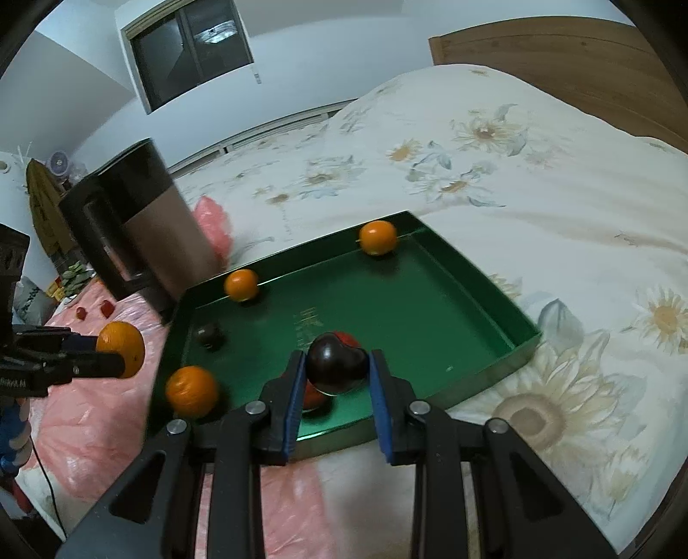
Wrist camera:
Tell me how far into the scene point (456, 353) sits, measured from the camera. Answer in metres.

0.180 m.

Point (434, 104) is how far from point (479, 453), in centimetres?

It's about 72.3 cm.

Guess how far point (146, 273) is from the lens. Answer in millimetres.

Close to 272 mm.

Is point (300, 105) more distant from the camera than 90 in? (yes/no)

no

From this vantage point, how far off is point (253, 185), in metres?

Around 0.646 m.

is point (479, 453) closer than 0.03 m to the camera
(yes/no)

no

